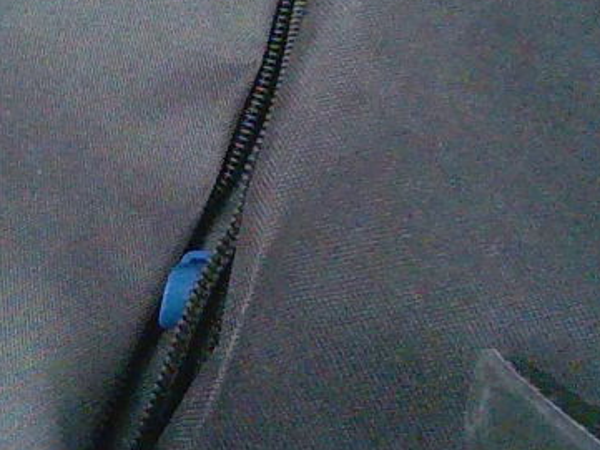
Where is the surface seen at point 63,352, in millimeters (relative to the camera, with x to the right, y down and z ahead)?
(-46, 25, 123)

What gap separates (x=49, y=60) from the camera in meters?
0.15

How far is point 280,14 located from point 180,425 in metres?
0.09

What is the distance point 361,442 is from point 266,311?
27 millimetres

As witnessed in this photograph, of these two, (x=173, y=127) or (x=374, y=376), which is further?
(x=173, y=127)

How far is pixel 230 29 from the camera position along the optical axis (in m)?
0.14

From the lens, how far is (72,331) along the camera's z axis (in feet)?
0.41

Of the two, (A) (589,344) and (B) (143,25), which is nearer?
(A) (589,344)

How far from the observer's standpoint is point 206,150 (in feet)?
0.46

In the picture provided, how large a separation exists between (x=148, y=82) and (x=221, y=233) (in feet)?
0.13

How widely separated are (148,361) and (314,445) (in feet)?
0.11

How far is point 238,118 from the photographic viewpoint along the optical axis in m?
0.14

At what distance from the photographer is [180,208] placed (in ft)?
0.45

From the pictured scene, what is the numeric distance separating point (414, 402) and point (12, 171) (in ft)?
0.31

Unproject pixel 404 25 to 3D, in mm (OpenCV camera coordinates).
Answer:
(20, -39, 127)

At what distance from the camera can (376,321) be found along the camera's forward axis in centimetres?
11.8

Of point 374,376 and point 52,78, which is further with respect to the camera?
point 52,78

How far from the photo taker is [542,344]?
0.11m

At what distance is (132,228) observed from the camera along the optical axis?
134 mm

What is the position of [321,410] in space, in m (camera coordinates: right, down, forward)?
(0.003, 0.031, 0.116)

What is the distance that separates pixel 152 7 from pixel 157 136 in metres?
0.03
